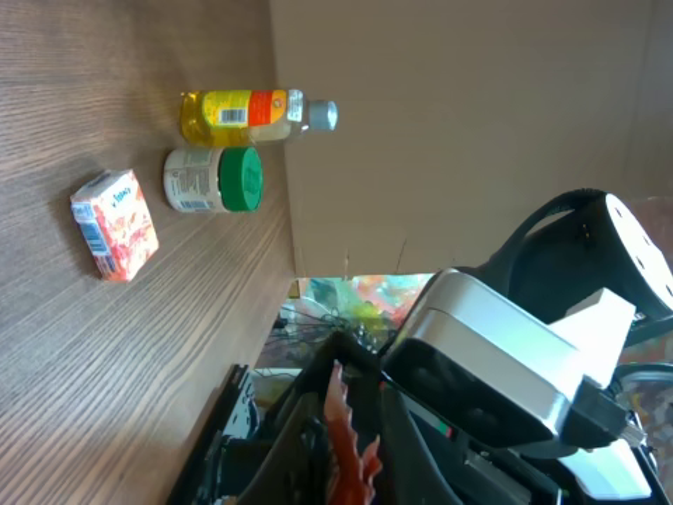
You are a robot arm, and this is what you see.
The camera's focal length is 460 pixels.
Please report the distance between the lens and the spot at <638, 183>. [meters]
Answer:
~0.835m
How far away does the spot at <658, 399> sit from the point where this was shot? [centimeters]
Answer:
~256.2cm
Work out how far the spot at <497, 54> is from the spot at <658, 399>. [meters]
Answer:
~2.687m
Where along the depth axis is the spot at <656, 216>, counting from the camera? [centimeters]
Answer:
~230.6cm
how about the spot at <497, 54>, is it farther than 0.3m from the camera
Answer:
yes
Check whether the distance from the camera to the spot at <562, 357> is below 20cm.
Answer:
yes
